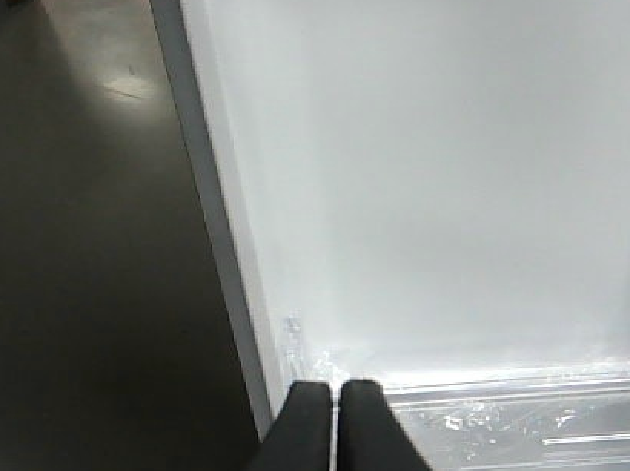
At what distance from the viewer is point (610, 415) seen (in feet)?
1.60

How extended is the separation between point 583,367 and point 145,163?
1.90 meters

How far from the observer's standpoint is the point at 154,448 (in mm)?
1404

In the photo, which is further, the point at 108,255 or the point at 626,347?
the point at 108,255

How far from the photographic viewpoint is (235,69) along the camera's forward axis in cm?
37.8

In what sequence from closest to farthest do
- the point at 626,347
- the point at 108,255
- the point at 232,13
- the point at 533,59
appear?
the point at 232,13 → the point at 533,59 → the point at 626,347 → the point at 108,255

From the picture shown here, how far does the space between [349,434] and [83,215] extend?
2.09 metres

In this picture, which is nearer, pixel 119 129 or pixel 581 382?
pixel 581 382

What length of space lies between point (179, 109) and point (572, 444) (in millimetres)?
329

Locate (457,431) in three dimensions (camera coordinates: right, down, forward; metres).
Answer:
(0.092, 0.127, 0.486)

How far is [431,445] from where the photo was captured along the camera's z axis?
0.49 metres

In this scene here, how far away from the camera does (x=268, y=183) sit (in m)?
0.43

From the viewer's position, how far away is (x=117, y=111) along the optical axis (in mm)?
2594

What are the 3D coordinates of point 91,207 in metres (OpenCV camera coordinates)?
(-0.612, -0.076, 2.111)

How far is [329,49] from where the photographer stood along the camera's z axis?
0.40 metres

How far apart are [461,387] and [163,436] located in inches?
41.64

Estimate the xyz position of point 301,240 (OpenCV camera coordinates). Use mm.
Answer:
(-8, 3, 467)

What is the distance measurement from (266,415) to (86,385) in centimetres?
110.1

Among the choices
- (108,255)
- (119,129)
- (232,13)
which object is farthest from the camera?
(119,129)

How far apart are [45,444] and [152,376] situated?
234 mm

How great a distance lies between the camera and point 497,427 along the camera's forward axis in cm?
48.7

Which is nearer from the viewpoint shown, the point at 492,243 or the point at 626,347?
the point at 492,243

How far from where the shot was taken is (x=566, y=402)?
0.48 meters
